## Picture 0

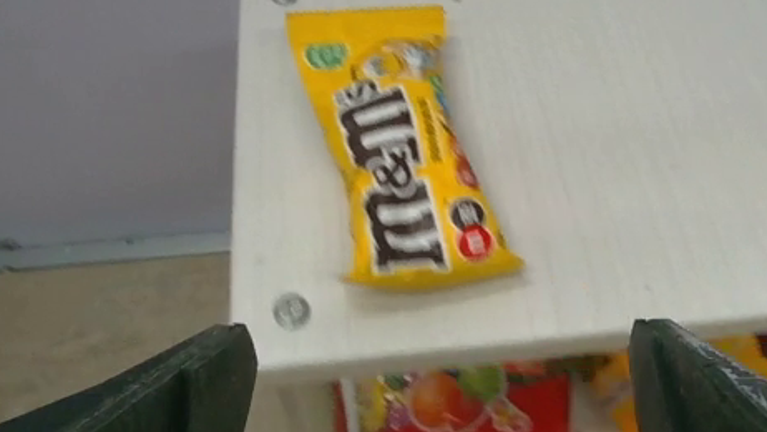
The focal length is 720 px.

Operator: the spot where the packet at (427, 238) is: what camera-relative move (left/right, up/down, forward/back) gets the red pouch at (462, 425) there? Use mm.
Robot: 6 millimeters left; 125 millimeters up; 209 millimeters back
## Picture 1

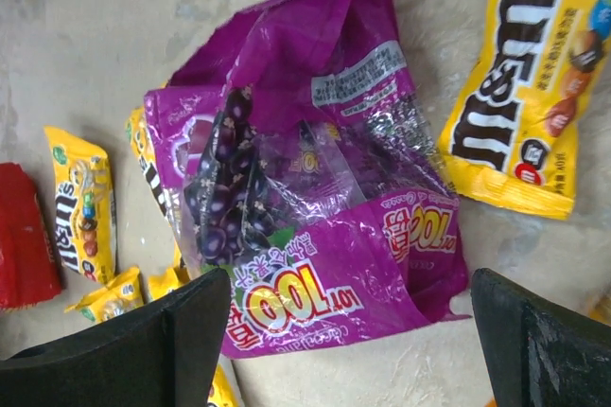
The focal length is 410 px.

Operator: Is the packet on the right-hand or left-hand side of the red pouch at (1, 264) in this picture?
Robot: right
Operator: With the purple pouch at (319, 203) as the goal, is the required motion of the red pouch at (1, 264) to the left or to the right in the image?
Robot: right
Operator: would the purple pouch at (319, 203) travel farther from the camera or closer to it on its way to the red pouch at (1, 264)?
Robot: farther
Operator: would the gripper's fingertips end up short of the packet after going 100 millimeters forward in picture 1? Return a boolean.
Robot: false
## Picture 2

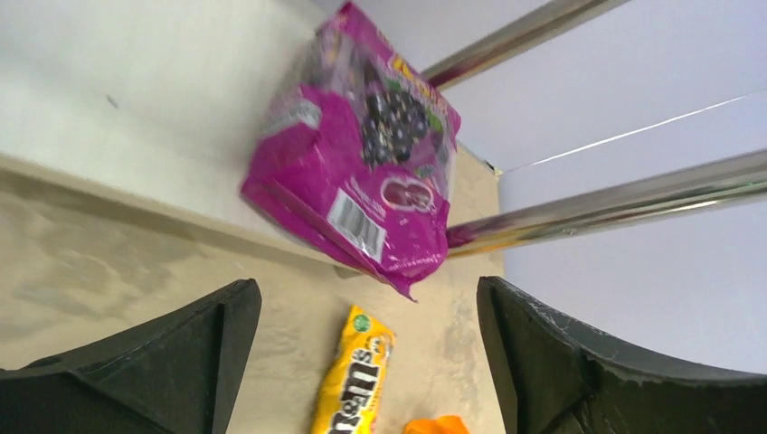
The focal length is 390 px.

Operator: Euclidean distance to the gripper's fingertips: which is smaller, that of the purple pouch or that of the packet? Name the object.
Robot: the purple pouch
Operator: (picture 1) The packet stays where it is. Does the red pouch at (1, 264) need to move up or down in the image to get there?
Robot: up
